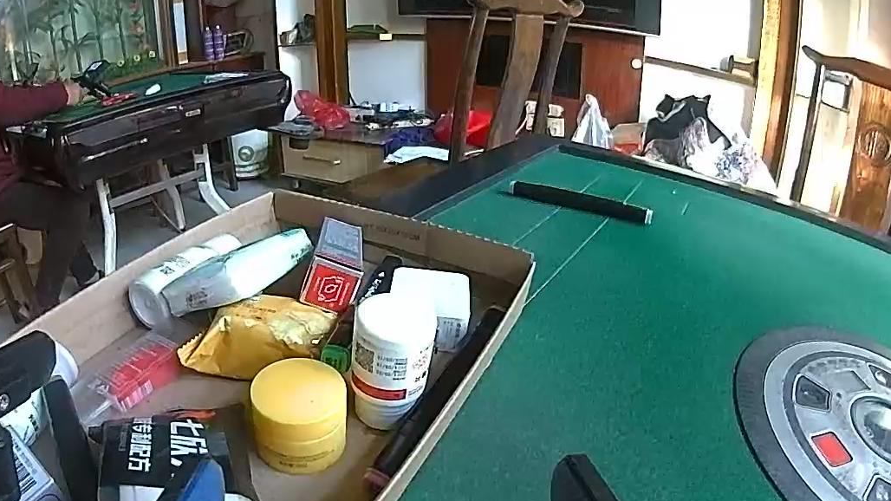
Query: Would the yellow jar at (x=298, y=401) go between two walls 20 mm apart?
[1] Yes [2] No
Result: 2
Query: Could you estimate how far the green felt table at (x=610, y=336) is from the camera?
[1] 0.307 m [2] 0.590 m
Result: 1
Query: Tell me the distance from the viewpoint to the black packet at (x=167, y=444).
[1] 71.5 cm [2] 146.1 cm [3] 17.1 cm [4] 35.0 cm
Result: 3
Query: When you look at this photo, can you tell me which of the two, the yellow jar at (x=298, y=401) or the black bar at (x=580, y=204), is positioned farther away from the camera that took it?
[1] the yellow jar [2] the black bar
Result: 2
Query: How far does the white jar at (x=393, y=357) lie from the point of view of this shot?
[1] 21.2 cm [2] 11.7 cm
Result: 1
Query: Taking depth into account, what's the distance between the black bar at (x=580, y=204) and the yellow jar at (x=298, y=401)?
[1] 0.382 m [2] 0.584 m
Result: 1
